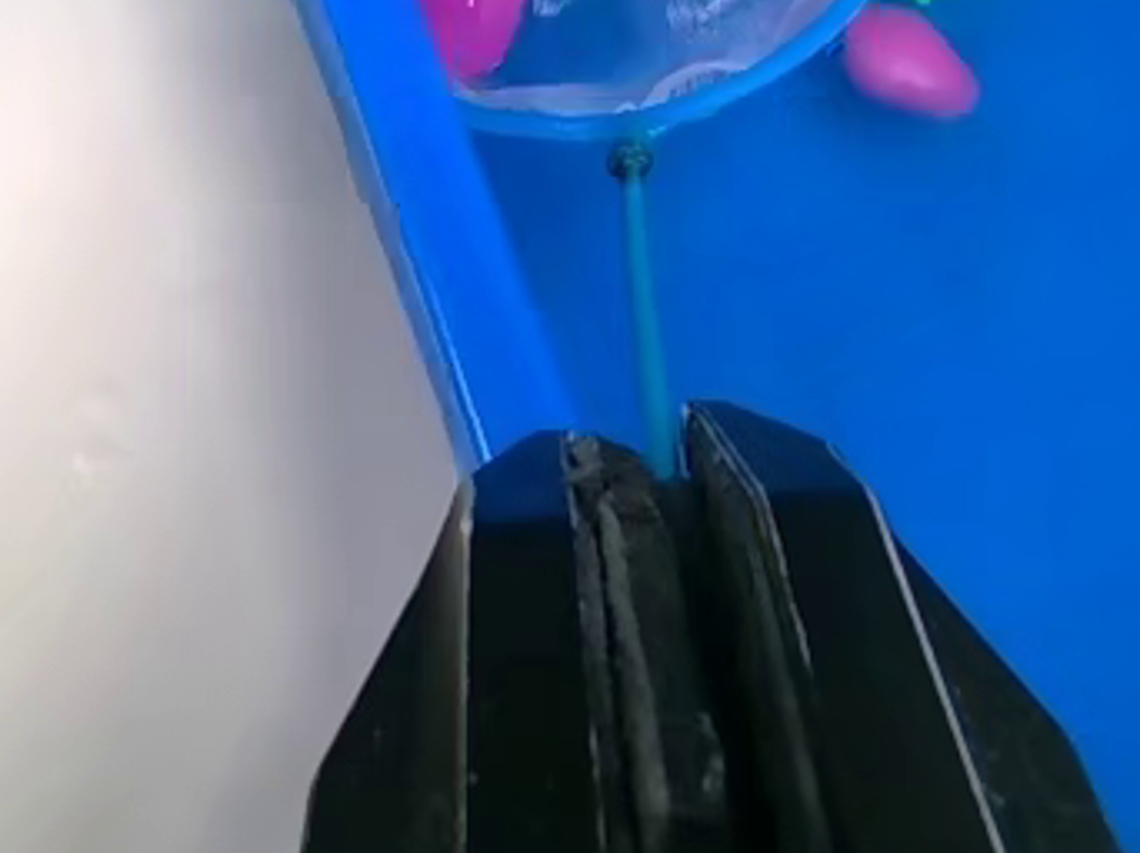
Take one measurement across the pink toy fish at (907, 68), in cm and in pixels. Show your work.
Real size ≈ 1.6 cm
Endpoints: (878, 98), (941, 34)
Size in pixels = √((941 − 878)² + (98 − 34)²) = 90 px
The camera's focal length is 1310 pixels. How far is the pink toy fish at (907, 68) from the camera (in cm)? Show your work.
Distance from the camera = focal length × real size ÷ size in pixels = 1310 × 1.6 ÷ 90 = 23.3 cm
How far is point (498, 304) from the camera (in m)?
0.125
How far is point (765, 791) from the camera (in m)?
0.062
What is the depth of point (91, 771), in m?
0.179
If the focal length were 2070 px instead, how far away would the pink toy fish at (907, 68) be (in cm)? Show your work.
Distance from the camera = focal length × real size ÷ size in pixels = 2070 × 1.6 ÷ 90 = 36.8 cm
